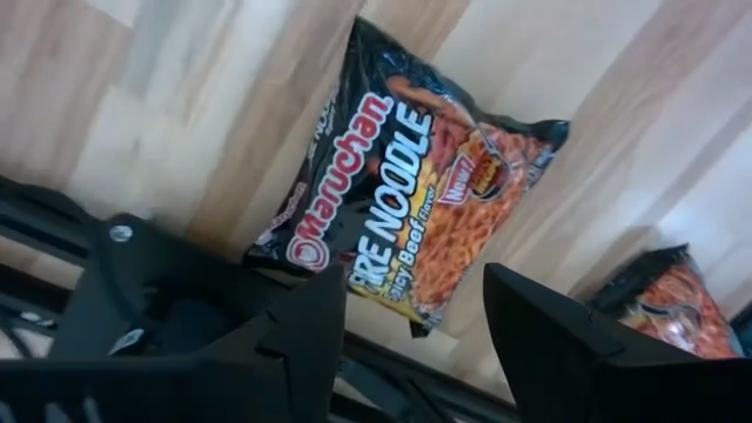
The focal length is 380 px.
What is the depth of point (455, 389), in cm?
27.0
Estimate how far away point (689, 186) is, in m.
0.25
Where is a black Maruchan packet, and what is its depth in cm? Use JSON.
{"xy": [421, 168], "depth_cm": 17.6}
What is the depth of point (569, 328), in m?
0.07
